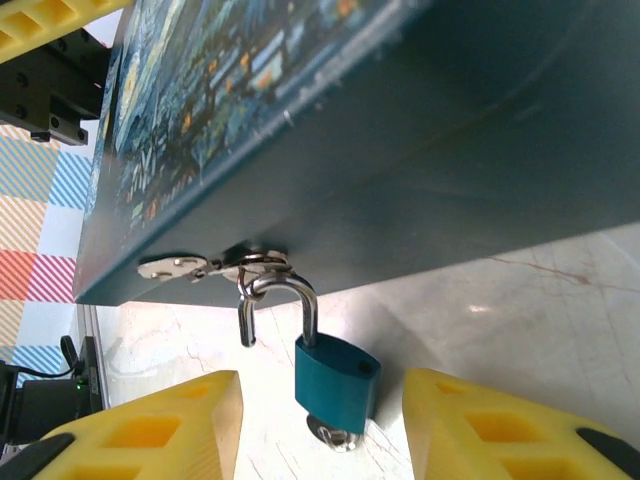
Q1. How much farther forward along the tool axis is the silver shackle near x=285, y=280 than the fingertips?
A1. 1.2 centimeters

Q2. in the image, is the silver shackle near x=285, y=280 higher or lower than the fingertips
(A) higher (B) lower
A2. A

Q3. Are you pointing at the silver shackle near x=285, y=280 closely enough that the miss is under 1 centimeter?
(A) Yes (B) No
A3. B

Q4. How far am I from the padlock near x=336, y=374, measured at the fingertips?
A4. 1.0 centimeters

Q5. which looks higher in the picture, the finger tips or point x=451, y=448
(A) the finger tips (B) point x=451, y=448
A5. A

